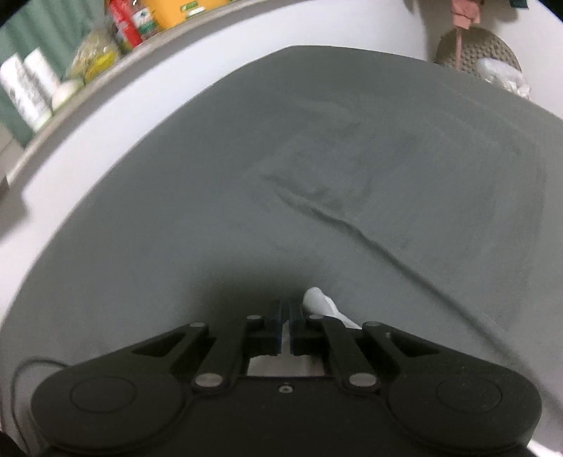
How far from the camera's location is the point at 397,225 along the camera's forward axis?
7.48 inches

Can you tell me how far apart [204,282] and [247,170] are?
126mm

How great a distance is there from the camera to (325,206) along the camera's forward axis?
21.4 centimetres

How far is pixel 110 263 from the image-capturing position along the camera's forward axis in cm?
24.9

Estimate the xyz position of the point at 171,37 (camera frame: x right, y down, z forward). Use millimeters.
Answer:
(-213, -382, 333)

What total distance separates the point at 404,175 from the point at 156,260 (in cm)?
24.4

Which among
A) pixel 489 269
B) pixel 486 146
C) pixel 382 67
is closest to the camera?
pixel 489 269

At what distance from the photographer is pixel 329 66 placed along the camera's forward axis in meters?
0.365

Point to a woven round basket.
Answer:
(474, 49)

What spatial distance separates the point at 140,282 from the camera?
222 mm

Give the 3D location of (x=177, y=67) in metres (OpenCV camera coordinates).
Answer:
(-0.217, -0.352, 0.397)

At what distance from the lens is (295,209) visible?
219mm

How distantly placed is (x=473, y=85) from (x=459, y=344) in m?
0.370

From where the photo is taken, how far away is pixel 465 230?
172 millimetres

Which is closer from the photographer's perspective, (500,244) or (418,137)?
(500,244)

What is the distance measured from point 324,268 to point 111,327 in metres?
0.207

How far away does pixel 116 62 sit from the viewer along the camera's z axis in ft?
0.992

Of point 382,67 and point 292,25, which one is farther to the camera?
point 292,25
